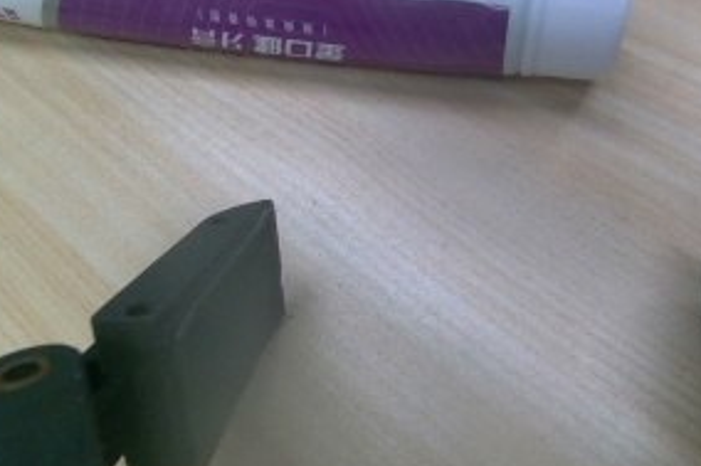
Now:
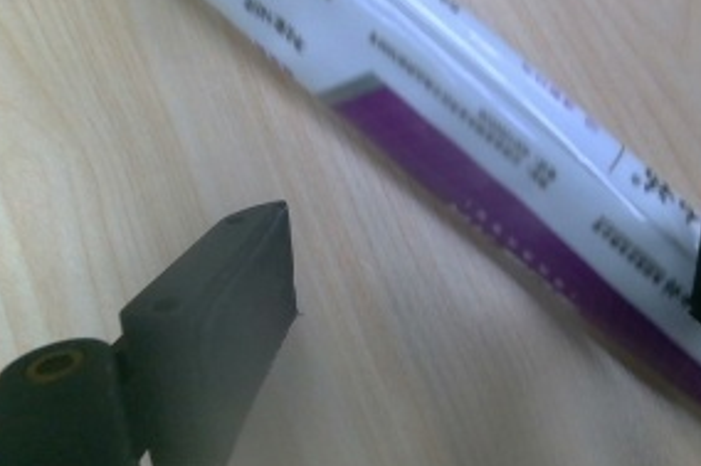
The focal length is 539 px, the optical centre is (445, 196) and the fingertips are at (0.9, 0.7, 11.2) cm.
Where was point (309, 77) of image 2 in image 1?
out of view
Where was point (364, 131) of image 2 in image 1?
[97, 16]
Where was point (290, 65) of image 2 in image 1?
[6, 2]
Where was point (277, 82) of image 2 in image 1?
[20, 42]
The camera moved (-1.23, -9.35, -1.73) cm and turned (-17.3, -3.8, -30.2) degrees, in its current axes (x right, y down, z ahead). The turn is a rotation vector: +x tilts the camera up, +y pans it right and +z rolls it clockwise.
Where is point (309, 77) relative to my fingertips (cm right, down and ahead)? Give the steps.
Same point in image 1: out of view, so can't triangulate
Depth by eye ≈ 11.8 cm
Right of the camera = (x − centre x) × depth ÷ focal length = (309 − 445) × 11.8 ÷ 539 = -3.0 cm
Down from the camera = (y − centre y) × depth ÷ focal length = (77 − 196) × 11.8 ÷ 539 = -2.6 cm
From the fingertips = (right, down, depth) − fingertips = (-3.0, -2.6, 11.8) − (0.9, 0.7, 11.2) = (-3.9, -3.3, 0.6) cm
Would closing now pinch that exact spot? no
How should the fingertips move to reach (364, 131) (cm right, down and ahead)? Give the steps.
Same point in image 1: (97, 16)
Lens distortion: small
Without the rotation = (97, 16) rotated by (17.3, 3.8, 30.2) degrees = (282, -358)
Shift in y = -358 − 131 = -489 px
Pixels from centre = -358 − 196 = -554 px
Depth = (focal length × move down − pixels from centre × move ahead) ÷ shift = (539 × (-9.35) − (-554) × (-1.73)) ÷ (-489) = (-5039.65 − 958.42) ÷ (-489) = -5998.07 ÷ (-489) = 12.3 cm
Right of the camera = (x − centre x) × depth ÷ focal length = (364 − 445) × 12.3 ÷ 539 = -1.8 cm
Down from the camera = (y − centre y) × depth ÷ focal length = (131 − 196) × 12.3 ÷ 539 = -1.5 cm
From the fingertips = (right, down, depth) − fingertips = (-1.8, -1.5, 12.3) − (0.9, 0.7, 11.2) = (-2.7, -2.2, 1.1) cm
Would closing now pinch that exact spot? no
